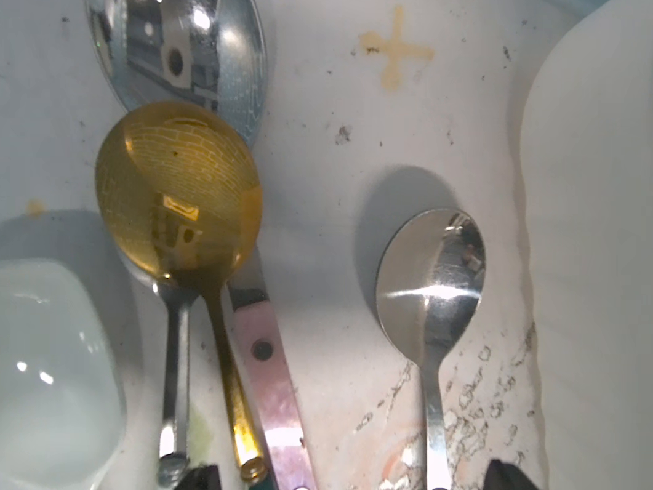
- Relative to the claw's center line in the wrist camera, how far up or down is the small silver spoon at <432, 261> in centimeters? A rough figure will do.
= 3 up
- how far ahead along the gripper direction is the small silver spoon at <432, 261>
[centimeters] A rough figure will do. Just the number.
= 4
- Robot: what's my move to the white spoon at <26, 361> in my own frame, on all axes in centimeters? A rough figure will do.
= 8 left / 1 up / 2 forward
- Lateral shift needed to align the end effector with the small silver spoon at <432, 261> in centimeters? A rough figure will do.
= 2 right
